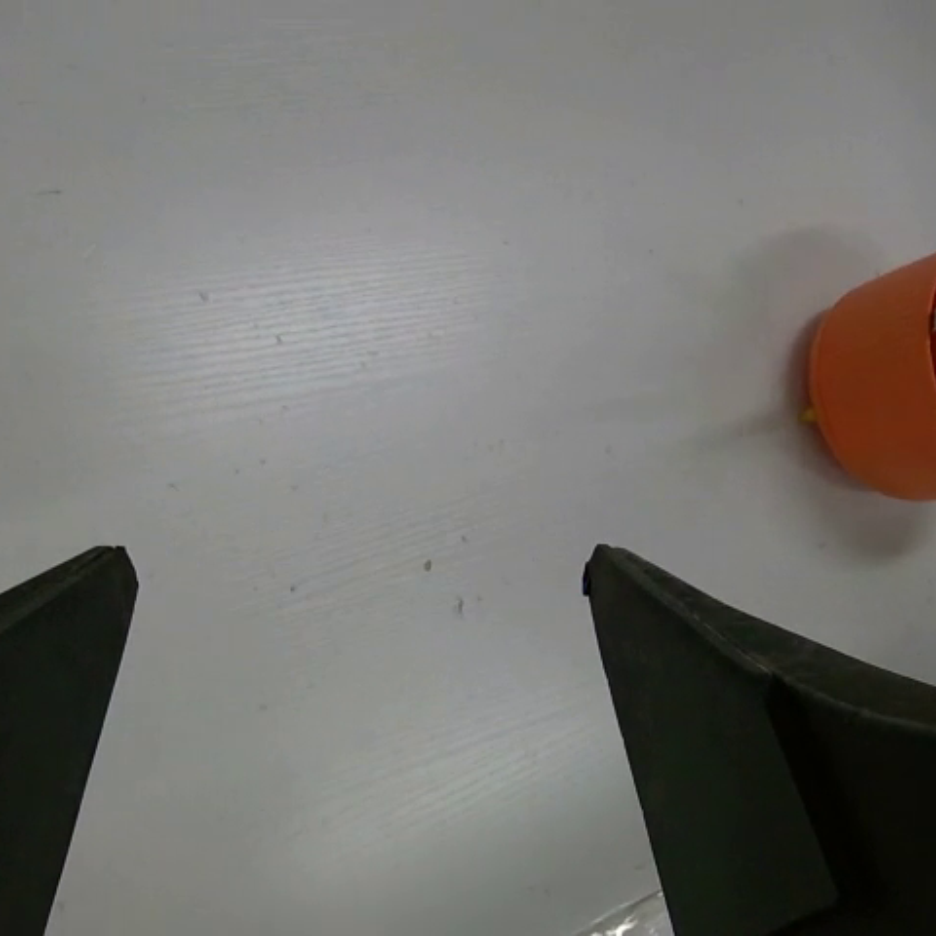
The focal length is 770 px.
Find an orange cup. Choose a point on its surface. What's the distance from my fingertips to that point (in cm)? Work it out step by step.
Where the fingertips would meet: at (359, 562), depth ≈ 14.9 cm
Orange cup: at (897, 389), depth ≈ 41.7 cm
Forward = object depth - fingertip depth = 41.7 - 14.9 = 26.8 cm
Right of the fingertips ≈ 28.7 cm
Down from the fingertips ≈ -6.6 cm
Straight-line distance = √(forward² + right² + down²) = √(26.8² + 28.7² + (-6.6)²) = 39.8 cm
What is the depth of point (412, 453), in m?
0.393
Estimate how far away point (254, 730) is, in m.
0.350
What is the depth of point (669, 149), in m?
0.478
